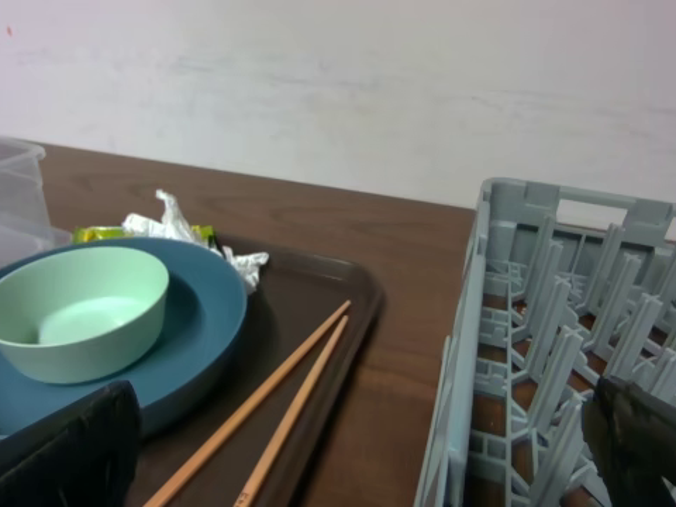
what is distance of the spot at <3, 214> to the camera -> 0.400 meters
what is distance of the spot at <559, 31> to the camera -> 0.481 meters
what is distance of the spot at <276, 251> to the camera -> 0.459 meters
